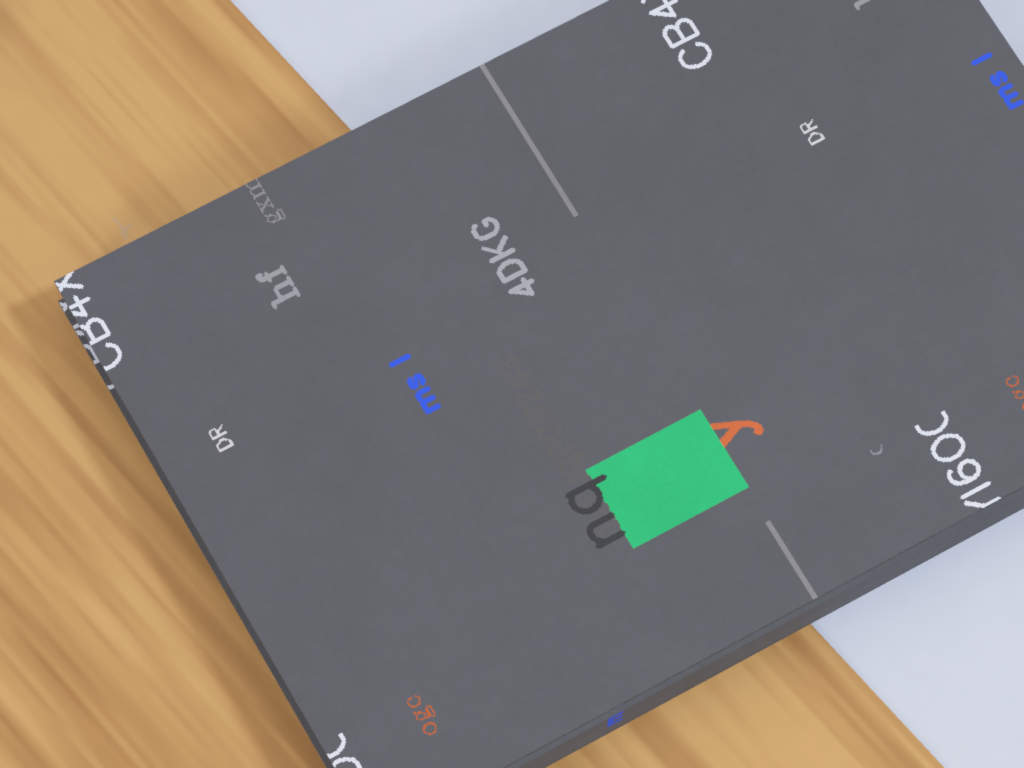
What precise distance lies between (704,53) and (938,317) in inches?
2.62

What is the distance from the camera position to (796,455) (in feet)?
2.663

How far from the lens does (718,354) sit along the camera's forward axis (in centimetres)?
81.9

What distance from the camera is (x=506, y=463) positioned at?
0.810 meters

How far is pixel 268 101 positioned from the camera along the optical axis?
848 millimetres

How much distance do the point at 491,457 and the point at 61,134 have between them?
10.4 cm

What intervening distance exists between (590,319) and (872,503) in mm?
61

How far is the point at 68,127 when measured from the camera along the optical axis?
2.773ft

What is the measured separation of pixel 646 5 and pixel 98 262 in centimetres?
11.2

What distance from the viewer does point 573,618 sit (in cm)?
80.0

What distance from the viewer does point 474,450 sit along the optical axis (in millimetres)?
811

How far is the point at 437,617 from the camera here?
799 mm

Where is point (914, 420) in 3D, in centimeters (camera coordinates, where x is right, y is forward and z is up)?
(7.1, 81.4, -0.6)

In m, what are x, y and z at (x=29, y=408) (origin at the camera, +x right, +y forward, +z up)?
(-0.087, 0.824, -0.004)

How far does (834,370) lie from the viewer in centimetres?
81.8

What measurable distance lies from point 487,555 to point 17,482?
86 mm

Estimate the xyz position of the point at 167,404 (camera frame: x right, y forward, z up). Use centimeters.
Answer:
(-6.1, 81.4, -0.4)

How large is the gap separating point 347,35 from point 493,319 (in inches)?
2.68
